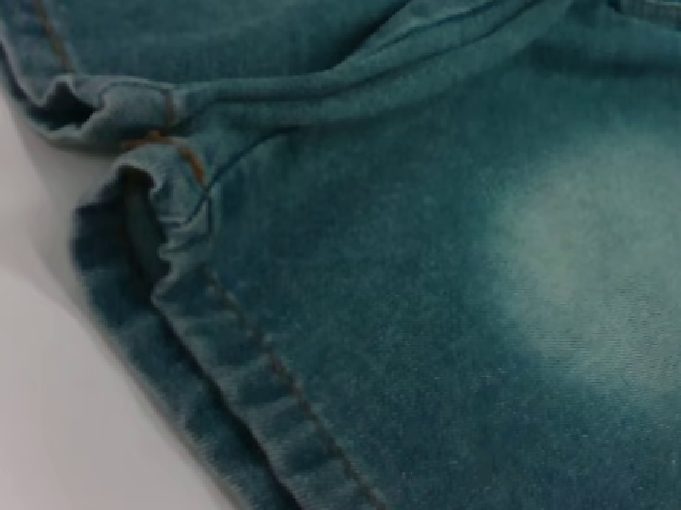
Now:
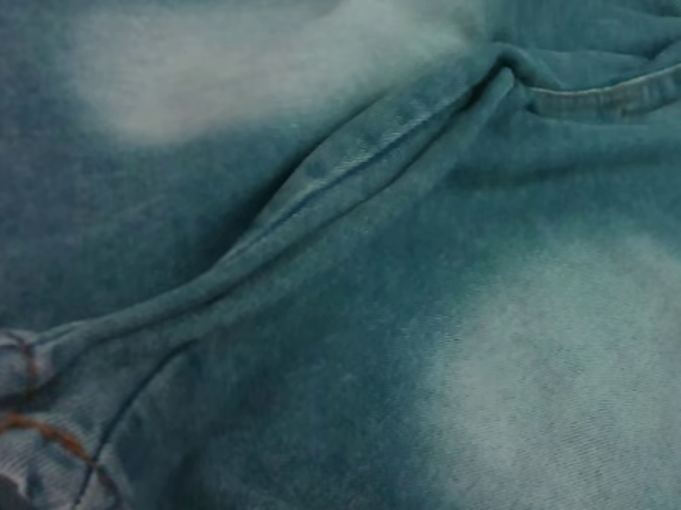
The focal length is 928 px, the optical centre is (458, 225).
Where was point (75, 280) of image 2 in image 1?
[198, 71]
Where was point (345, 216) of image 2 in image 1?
[440, 56]
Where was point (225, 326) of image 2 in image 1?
[328, 126]
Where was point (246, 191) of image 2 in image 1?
[352, 23]
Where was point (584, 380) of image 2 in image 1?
[640, 247]
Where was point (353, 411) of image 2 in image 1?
[431, 228]
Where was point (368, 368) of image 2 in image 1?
[446, 197]
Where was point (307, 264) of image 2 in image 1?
[403, 90]
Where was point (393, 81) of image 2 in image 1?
out of view
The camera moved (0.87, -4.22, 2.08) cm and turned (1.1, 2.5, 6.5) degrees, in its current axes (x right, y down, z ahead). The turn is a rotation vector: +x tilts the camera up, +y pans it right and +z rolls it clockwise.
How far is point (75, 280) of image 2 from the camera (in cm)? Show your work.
Same point in image 1: (198, 71)
Lens distortion: small
Corrected for the turn = (198, 71) rotated by (-1.1, -2.5, -6.5) degrees = (140, 120)
Disparity in y = 120 - 280 = -160 px
Pixels from centre = 120 - 225 = -105 px
Depth = (focal length * move down - pixels from centre * move ahead) / disparity = (928 * (-4.22) - (-105) * 2.08) / (-160) = (-3916.16 - (-218.4)) / (-160) = -3697.76 / (-160) = 23.1 cm
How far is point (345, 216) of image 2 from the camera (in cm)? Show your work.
Same point in image 1: (440, 56)
Lens distortion: small
Corrected for the turn = (440, 56) rotated by (-1.1, -2.5, -6.5) degrees = (382, 79)
Disparity in y = 79 - 216 = -137 px
Pixels from centre = 79 - 225 = -146 px
Depth = (focal length * move down - pixels from centre * move ahead) / disparity = (928 * (-4.22) - (-146) * 2.08) / (-137) = (-3916.16 - (-303.68)) / (-137) = -3612.48 / (-137) = 26.4 cm
